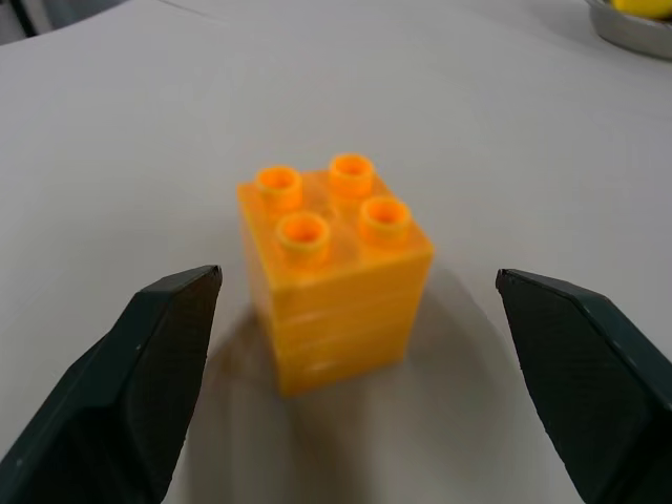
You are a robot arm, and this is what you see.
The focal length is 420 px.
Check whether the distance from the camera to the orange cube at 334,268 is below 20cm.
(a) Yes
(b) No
a
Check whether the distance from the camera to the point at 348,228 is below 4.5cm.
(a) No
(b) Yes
a
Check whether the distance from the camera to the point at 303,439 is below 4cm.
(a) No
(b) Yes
a
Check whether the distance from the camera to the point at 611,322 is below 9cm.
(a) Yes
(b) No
a
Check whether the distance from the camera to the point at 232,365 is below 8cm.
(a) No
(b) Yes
a
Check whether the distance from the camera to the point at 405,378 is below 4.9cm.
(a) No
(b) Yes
a
